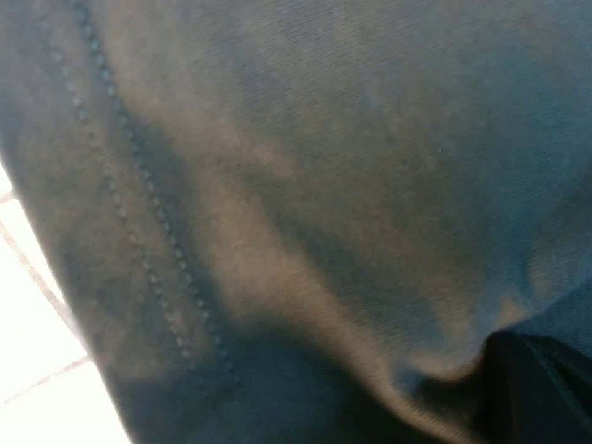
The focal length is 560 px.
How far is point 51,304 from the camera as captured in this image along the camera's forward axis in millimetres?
116

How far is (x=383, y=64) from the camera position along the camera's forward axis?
0.10 m

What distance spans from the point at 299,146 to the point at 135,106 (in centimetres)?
3.0

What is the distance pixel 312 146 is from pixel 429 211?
0.98 inches

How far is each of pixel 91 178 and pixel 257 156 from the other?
0.03 m

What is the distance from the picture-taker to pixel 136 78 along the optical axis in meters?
0.10

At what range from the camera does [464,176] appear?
0.10 meters

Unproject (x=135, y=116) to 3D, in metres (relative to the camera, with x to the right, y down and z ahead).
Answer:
(-0.029, -0.019, 0.101)

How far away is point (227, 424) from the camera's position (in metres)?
0.11

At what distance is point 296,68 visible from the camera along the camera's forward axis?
9.9 centimetres

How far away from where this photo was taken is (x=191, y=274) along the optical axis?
0.351 feet

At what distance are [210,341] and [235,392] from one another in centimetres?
1.2

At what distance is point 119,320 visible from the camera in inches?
4.18

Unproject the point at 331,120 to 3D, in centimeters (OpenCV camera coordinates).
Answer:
(0.6, -1.8, 10.1)

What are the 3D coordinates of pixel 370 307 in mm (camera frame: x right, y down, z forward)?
(14, 16, 105)

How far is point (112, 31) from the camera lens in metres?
0.10

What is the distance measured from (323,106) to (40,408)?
0.09 meters

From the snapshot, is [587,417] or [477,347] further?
[477,347]
